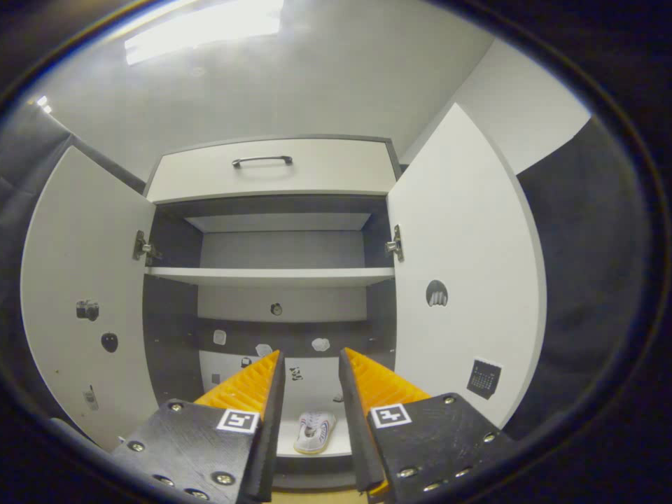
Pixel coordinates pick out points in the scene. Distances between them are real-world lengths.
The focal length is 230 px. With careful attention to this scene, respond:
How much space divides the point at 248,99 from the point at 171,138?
90.5 centimetres

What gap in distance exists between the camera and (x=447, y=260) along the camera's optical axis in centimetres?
23.9

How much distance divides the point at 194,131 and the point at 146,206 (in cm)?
196.3

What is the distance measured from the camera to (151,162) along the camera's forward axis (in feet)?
5.419

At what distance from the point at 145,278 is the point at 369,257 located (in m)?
0.547

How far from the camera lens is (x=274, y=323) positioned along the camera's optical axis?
59.9 centimetres

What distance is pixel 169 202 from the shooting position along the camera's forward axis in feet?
1.218

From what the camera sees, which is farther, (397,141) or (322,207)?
(397,141)

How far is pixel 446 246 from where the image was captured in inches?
9.45

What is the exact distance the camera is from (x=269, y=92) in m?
1.350

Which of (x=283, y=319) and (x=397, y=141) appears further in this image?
(x=397, y=141)

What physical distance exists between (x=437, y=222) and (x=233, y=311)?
59.3cm

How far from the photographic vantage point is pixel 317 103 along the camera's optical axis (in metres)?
1.591

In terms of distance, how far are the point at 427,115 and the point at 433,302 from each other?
2.391 m

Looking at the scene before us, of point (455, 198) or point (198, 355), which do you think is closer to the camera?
point (455, 198)

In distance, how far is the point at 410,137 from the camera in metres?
2.125

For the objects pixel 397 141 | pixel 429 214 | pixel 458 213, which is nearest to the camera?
pixel 458 213

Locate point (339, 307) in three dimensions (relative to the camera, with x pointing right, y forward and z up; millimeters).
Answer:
(14, 636, -183)

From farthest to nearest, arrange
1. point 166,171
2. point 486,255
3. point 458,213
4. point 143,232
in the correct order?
point 166,171 → point 143,232 → point 458,213 → point 486,255

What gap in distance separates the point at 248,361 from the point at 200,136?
7.461 feet

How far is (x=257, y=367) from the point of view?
0.110 metres

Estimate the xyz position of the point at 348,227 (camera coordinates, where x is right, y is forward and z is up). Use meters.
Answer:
(0.038, 0.637, 0.078)

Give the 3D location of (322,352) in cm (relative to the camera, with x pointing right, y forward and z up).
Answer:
(-3.2, 59.1, -33.0)
